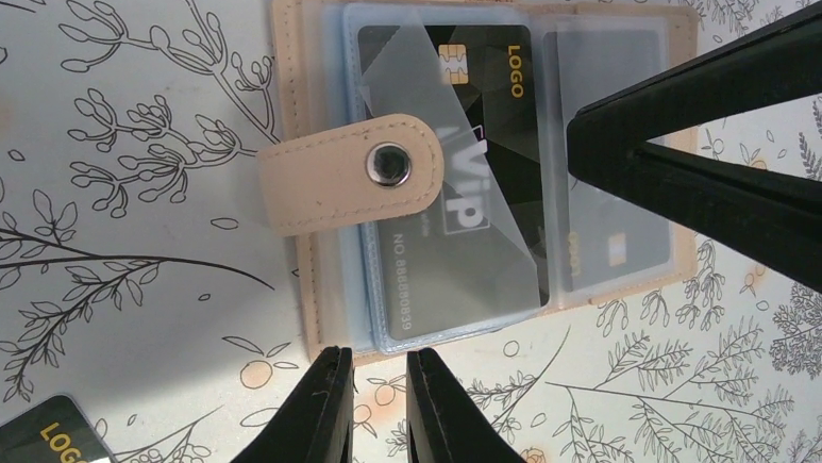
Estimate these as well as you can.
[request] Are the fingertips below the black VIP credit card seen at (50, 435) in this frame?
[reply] No.
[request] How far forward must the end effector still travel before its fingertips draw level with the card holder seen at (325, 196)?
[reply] The card holder seen at (325, 196): 2.3cm.
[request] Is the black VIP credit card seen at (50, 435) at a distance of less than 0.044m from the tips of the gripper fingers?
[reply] no
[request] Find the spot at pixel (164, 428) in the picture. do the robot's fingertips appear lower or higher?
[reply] The robot's fingertips are higher in the picture.
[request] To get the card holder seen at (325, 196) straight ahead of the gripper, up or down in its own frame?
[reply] You'd move up.
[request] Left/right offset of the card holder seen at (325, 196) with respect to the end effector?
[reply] That's 1.3cm left.
